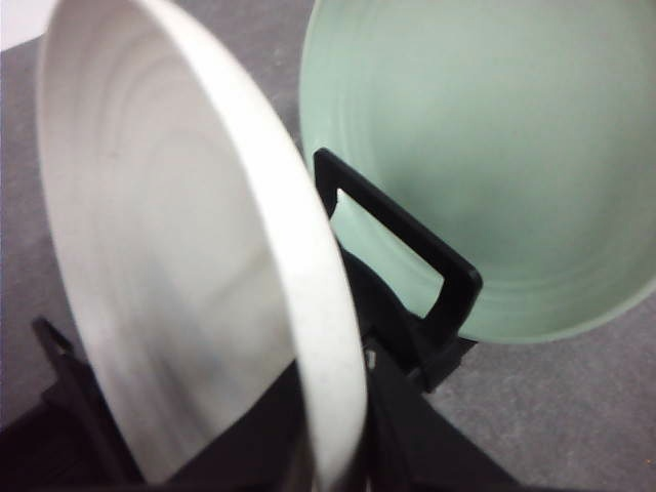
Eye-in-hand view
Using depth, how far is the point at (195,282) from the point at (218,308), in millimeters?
18
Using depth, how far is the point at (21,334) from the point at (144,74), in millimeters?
195
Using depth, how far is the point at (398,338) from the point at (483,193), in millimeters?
84
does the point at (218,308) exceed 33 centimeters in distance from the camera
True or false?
false
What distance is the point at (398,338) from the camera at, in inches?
9.3
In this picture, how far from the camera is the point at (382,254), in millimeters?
259
